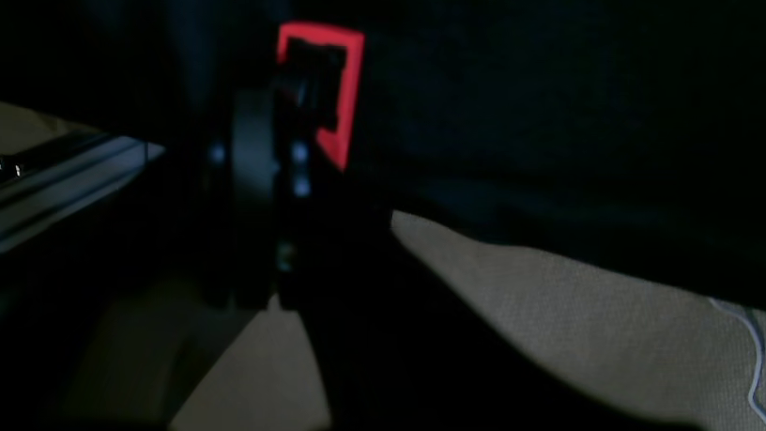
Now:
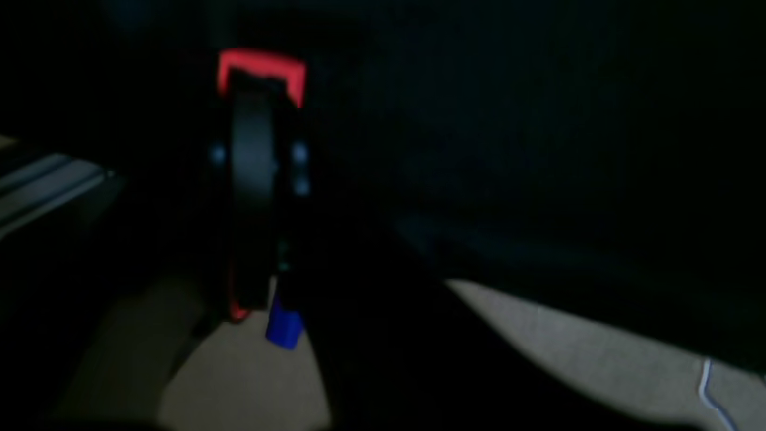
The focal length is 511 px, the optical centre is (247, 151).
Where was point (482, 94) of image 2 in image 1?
[530, 54]
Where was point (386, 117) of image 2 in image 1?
[435, 82]
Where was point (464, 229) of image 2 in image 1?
[512, 189]
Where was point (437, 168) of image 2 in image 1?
[486, 129]
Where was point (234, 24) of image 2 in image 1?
out of view
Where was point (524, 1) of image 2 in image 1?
out of view
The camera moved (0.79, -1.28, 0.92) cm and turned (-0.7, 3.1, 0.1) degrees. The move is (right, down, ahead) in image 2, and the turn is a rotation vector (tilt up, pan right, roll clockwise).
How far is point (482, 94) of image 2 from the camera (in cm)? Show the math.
In image 1: (530, 54)
Lens distortion: small
Corrected for the turn = (530, 54) rotated by (0.7, -3.1, -0.1) degrees = (495, 50)
Parallax in y = 50 - 94 = -44 px
Pixels from centre = 50 - 151 = -101 px
Depth = (focal length * move down - pixels from centre * move ahead) / parallax = (511 * (-1.28) - (-101) * 0.92) / (-44) = (-654.08 - (-92.92)) / (-44) = -561.16 / (-44) = 12.8 cm
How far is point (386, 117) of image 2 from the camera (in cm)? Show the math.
In image 1: (435, 82)
Lens distortion: small
Corrected for the turn = (435, 82) rotated by (0.7, -3.1, -0.1) degrees = (404, 77)
Parallax in y = 77 - 117 = -40 px
Pixels from centre = 77 - 151 = -74 px
Depth = (focal length * move down - pixels from centre * move ahead) / parallax = (511 * (-1.28) - (-74) * 0.92) / (-40) = (-654.08 - (-68.08)) / (-40) = -586 / (-40) = 14.7 cm
